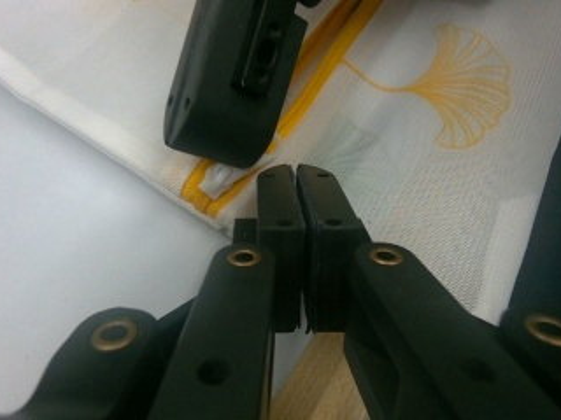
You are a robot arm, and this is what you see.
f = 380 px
- What's the distance between the point at column 2, row 233 and the point at column 209, row 305, in cm?
- About 9.0cm
- Is the distance from the camera to the point at column 291, row 219 smaller than the distance from the camera to the point at column 90, row 261?
- Yes
- is the camera less than 7cm away from the point at column 461, row 44
- No
- Depth of the point at column 2, row 233 from the viewer, in cm?
- About 11.3cm
